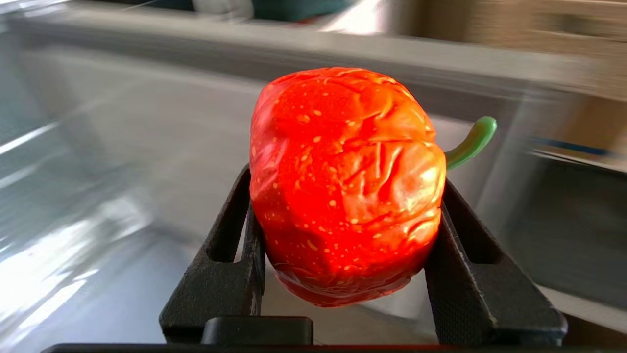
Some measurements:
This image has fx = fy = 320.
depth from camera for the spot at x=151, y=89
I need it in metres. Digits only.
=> 0.36
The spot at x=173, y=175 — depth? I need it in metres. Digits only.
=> 0.46
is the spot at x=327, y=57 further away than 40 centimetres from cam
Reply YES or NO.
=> NO
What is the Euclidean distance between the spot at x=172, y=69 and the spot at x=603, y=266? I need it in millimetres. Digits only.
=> 647
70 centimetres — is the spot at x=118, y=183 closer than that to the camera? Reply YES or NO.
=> YES
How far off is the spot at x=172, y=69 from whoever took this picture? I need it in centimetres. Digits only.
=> 33
